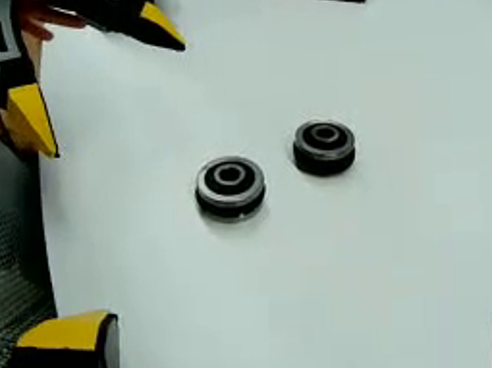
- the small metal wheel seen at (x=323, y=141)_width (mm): 41
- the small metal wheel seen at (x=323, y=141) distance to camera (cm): 27.7
